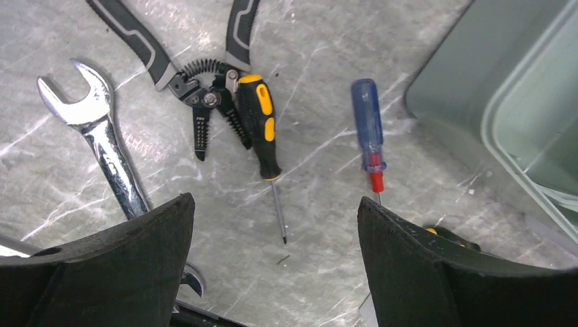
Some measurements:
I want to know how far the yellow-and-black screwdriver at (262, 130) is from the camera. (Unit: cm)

It's 22.2 cm away.

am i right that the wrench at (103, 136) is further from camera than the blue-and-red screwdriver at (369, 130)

no

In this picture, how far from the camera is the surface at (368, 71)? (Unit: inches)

Somewhere near 9.9 in.

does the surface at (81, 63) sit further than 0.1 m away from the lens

yes

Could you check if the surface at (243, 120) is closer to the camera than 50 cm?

yes

